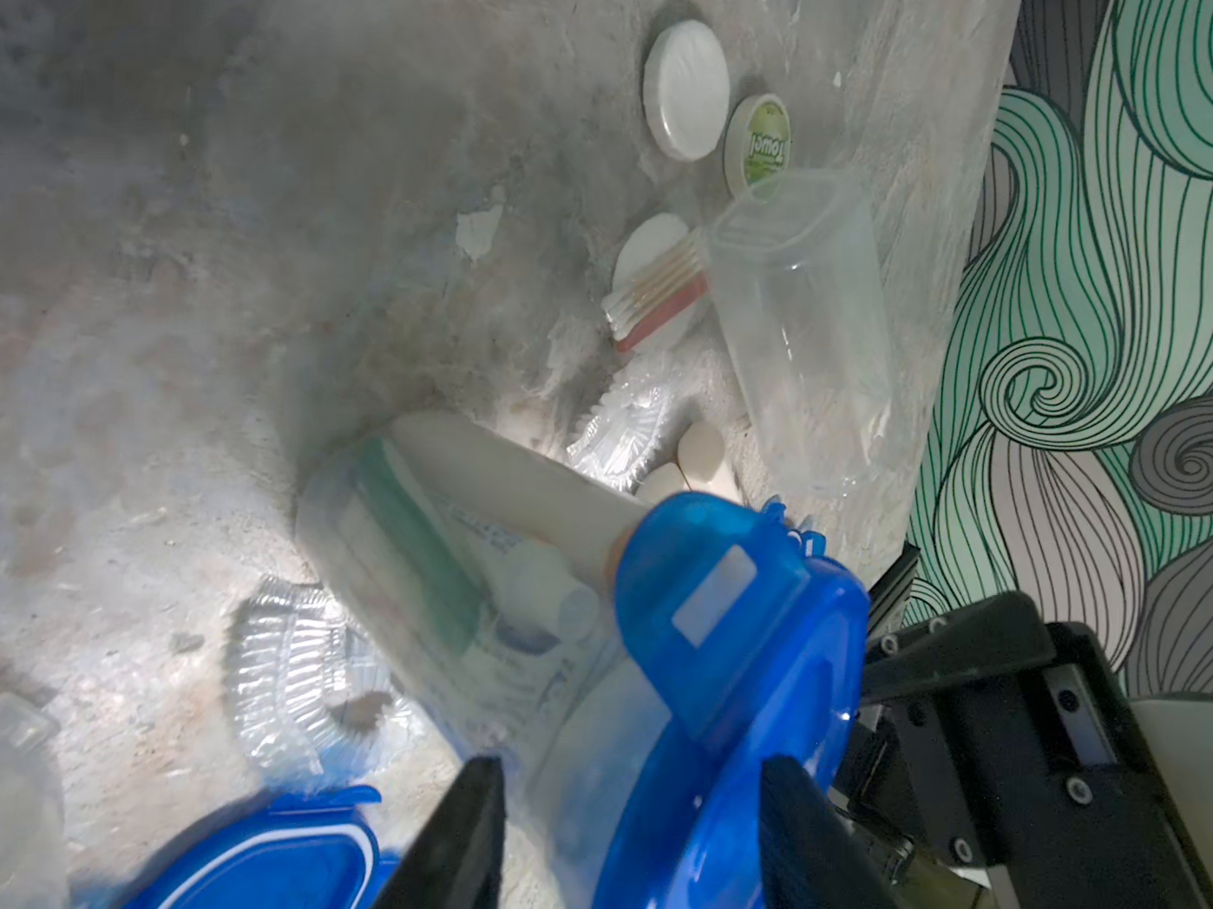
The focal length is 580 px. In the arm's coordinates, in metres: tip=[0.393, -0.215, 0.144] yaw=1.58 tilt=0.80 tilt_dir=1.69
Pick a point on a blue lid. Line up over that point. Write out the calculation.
Blue lid: pixel (274, 888)
Spot straight below the gripper: (630, 775)
Error right in the image ~ -0.041 m
Error up in the image ~ -0.128 m
Image right, in the arm's axes = (cos(yaw), sin(yaw)) = (cos(1.58), sin(1.58)) = (-0.009, 1.000)
Image up, in the arm's axes = (-sin(yaw), cos(yaw)) = (-1.000, -0.009)
Move = error right * image right + error up * image up = -0.041 * (-0.009, 1.000) + (-0.128) * (-1.000, -0.009) = (0.128, -0.040) m
Goal = tip + move = (0.393, -0.215) + (0.128, -0.040) = (0.521, -0.255) m
Length of the move = sqrt(0.128**2 + (-0.040)**2) = 0.134 m
Lined up before moving (within 0.02 m)? 0.134 >= 0.02, so no
